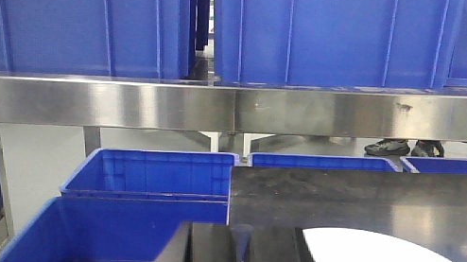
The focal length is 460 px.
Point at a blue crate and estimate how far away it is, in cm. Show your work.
Location: (301, 23)
Opposite edges: (214, 19), (456, 27)
Apparent size = sqrt((456 - 214)^2 + (27 - 19)^2) = 242 px
Real size ≈ 32.5 cm
Depth = focal length * real size / apparent size = 460 * 32.5 / 242 = 61.8 cm
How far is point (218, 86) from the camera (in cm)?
59.6
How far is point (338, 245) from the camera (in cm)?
40.3
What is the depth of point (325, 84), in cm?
65.4
